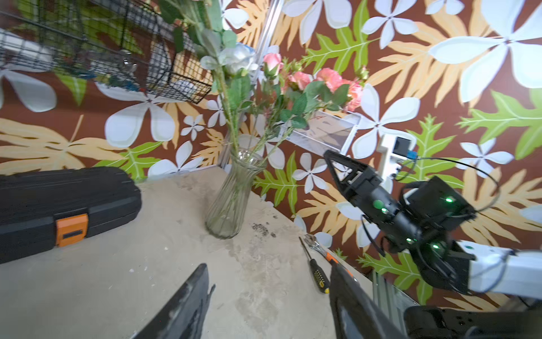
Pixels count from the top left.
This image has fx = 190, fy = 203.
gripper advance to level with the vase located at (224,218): 31.4 centimeters.
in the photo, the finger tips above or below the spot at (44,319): Above.
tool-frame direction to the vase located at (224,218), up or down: Down.
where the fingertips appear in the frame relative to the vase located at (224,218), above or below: Below.
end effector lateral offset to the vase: Left 11.4 centimeters.
